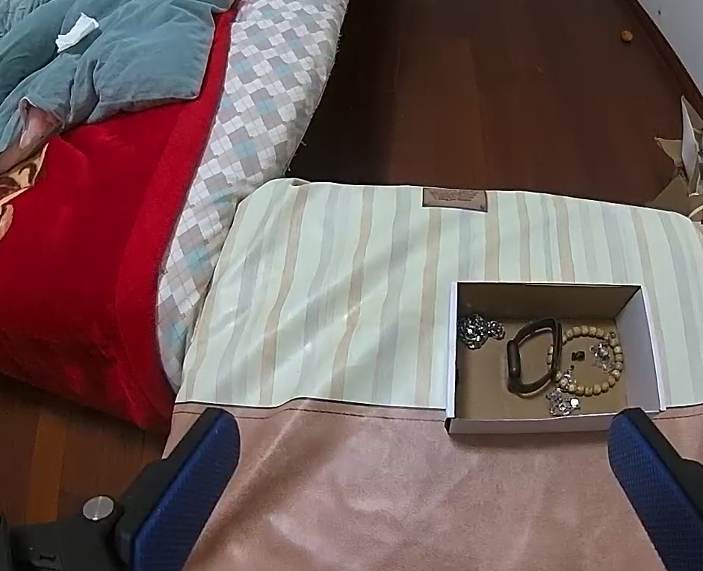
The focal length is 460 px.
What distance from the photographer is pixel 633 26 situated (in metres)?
1.373

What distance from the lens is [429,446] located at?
15.16 inches

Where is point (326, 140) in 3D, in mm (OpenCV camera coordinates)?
(-77, -397, 1222)

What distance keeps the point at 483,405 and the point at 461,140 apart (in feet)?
3.049

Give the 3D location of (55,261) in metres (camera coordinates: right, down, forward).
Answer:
(-0.376, -0.028, 0.491)

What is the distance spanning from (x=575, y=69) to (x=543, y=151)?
0.448 metres

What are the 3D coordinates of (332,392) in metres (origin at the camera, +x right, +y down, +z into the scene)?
(-0.019, 0.099, 0.415)

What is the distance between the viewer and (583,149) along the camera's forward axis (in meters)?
1.092

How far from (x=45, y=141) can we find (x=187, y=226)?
413 millimetres

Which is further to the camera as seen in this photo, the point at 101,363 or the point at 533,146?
the point at 533,146

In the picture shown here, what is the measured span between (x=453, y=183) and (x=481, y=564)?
3.025 feet

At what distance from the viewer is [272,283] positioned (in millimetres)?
488

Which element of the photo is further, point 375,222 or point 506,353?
point 375,222

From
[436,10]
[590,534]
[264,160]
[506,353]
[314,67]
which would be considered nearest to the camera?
[590,534]

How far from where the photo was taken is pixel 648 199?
98.9 centimetres

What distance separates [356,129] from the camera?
1230mm

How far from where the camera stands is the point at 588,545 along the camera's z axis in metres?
0.312

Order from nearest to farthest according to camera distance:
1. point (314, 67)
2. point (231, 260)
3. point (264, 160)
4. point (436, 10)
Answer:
point (231, 260)
point (264, 160)
point (314, 67)
point (436, 10)

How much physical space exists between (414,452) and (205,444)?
31.8 cm

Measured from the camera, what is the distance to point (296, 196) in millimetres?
538

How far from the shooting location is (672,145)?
81.6 centimetres

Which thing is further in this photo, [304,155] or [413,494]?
[304,155]

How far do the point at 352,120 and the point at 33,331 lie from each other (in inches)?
39.66
